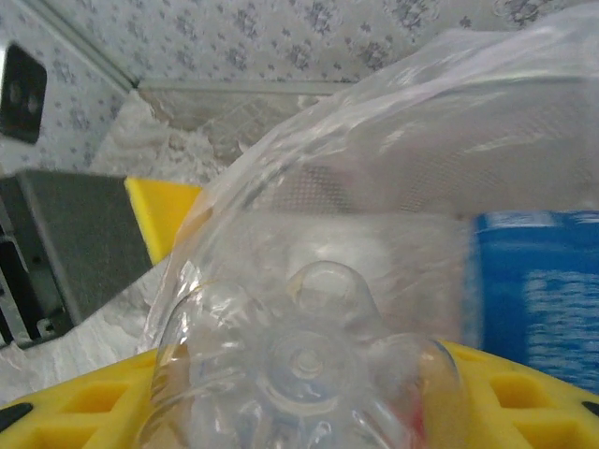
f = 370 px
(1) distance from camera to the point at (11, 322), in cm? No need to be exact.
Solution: The depth is 13 centimeters.
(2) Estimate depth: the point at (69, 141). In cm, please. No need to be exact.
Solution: 71 centimeters or so.
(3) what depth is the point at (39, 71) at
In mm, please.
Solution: 186 millimeters, roughly.
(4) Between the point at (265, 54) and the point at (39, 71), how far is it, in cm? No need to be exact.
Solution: Looks like 43 centimeters.
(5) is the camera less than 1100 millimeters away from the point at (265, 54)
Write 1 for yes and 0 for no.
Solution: 1
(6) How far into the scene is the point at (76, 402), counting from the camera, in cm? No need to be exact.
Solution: Roughly 7 centimeters.
